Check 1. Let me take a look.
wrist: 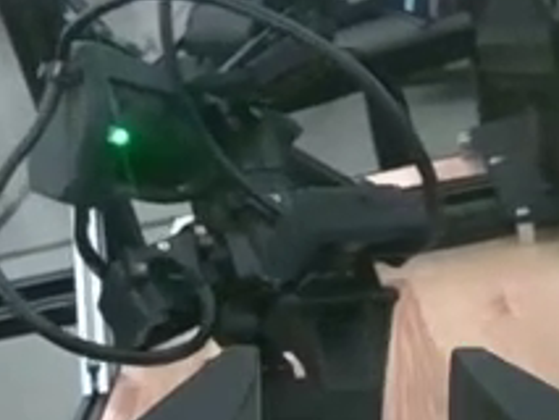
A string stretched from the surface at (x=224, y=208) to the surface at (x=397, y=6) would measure 844 mm.
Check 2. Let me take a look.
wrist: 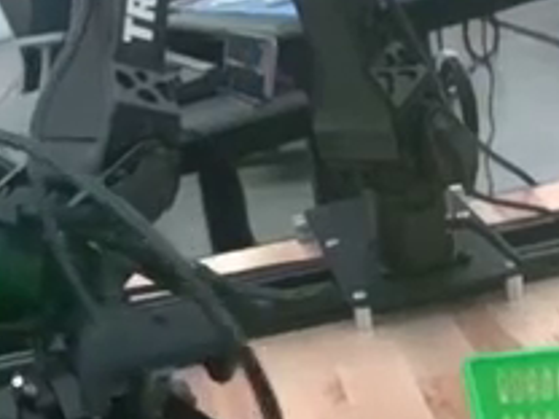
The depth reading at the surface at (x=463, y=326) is 632 mm.
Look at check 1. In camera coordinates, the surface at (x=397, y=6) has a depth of 1178 mm.
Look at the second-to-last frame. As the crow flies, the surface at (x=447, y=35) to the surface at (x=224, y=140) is 770 mm.
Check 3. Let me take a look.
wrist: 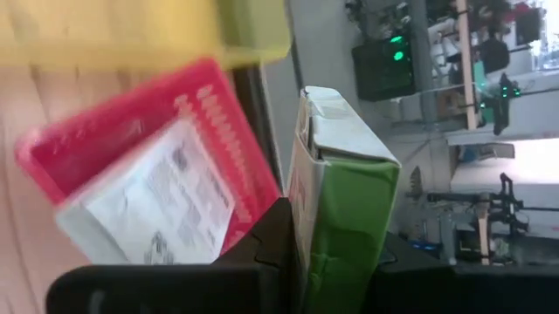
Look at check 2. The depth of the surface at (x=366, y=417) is 545 mm.
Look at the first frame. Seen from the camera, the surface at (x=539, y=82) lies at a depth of 612 mm.
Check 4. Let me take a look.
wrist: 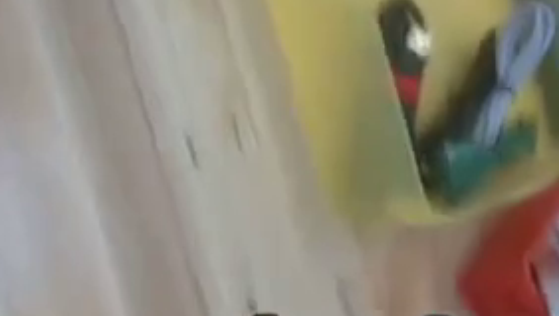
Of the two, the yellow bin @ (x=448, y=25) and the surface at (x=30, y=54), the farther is the yellow bin @ (x=448, y=25).
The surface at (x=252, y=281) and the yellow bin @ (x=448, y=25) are 230 mm apart.
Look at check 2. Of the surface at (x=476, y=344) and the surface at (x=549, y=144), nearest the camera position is the surface at (x=476, y=344).
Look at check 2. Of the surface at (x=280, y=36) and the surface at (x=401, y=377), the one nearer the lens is the surface at (x=401, y=377).
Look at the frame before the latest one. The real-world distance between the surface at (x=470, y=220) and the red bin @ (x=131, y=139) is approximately 3425 mm.
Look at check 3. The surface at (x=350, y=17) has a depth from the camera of 2471 mm.
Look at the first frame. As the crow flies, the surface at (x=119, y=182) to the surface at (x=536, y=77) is 340 mm.
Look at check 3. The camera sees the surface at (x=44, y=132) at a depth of 114 mm.
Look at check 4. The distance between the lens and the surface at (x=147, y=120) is 281 mm.
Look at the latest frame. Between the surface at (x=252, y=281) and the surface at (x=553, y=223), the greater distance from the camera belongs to the surface at (x=553, y=223).
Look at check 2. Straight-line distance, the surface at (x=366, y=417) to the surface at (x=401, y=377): 49 mm.
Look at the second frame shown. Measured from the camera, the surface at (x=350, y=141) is 627 mm away.
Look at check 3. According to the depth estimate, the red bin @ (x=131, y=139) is 148 mm from the camera.
